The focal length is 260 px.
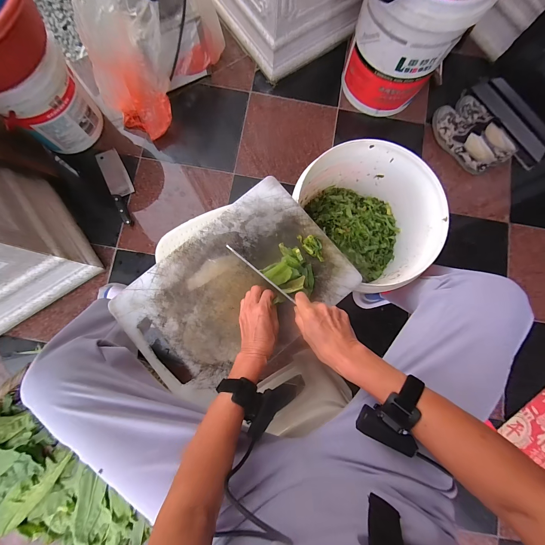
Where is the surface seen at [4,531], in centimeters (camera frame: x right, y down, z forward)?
(-58.1, 56.2, 56.4)

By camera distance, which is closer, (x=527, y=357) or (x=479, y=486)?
(x=479, y=486)

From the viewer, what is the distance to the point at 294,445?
0.40 metres

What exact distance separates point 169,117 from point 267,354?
81.3 cm

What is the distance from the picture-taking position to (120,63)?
0.71 metres

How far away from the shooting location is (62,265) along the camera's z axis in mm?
688

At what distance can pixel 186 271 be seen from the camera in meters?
0.49

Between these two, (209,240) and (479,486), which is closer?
(479,486)

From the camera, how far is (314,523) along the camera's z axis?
0.931 feet

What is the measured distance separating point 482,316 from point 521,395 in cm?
70.4

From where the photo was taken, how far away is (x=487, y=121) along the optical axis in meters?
0.83

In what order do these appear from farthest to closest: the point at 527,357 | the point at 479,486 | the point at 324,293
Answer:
the point at 527,357 → the point at 324,293 → the point at 479,486

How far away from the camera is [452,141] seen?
85.0 cm

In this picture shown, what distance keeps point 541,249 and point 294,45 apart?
3.426ft

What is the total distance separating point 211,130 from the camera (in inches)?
39.13

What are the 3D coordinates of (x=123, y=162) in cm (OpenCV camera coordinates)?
(-48.4, -35.7, 84.4)

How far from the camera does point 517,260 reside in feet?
2.83

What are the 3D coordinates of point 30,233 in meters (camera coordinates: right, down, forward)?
(-0.586, -0.095, 0.631)

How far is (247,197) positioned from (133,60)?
1.869ft

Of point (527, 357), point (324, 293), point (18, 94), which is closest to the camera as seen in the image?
point (324, 293)

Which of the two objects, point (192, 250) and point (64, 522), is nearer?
point (192, 250)

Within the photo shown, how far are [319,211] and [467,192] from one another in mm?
575

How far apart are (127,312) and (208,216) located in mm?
235
